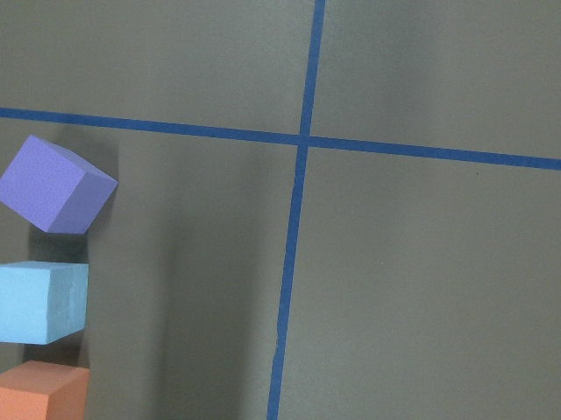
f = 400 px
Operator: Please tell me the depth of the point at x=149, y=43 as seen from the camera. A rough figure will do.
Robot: roughly 16in
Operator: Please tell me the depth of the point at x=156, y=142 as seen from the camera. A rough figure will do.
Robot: roughly 16in
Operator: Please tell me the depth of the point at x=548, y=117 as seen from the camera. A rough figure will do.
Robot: roughly 15in
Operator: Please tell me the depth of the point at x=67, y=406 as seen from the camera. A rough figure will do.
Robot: roughly 14in
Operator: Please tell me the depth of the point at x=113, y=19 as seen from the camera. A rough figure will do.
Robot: roughly 16in
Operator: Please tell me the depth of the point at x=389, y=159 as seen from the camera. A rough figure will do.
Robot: roughly 15in
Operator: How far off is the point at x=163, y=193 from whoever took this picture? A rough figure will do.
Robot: roughly 15in
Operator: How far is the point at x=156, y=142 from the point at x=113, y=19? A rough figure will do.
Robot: roughly 5in
